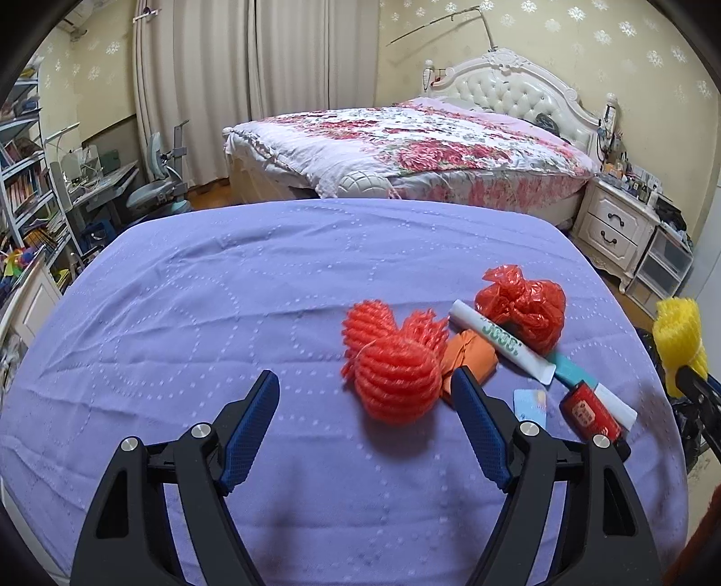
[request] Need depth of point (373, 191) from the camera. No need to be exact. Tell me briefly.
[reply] Maybe 426 mm.
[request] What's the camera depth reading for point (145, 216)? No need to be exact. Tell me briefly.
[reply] Maybe 1502 mm.
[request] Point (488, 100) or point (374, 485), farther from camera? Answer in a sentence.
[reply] The more distant is point (488, 100).
